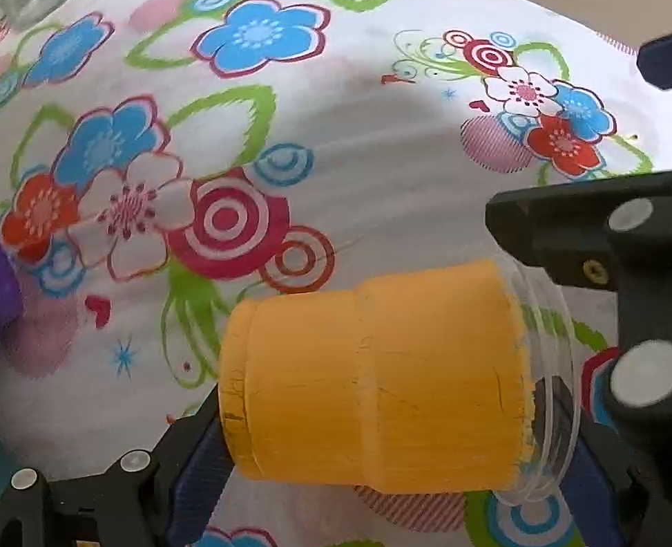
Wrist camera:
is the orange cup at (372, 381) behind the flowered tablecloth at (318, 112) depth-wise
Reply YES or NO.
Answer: NO.
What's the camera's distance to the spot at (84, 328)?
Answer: 170 millimeters.
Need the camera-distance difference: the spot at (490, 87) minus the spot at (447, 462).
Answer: 112 millimeters.
